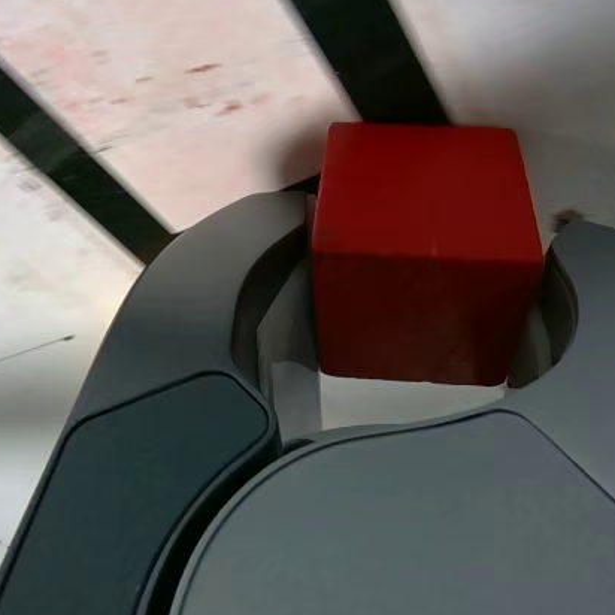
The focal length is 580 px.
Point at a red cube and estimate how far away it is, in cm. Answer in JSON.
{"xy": [427, 248], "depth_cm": 9.6}
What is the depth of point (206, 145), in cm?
13.6
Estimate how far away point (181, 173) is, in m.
0.143
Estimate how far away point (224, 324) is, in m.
0.084
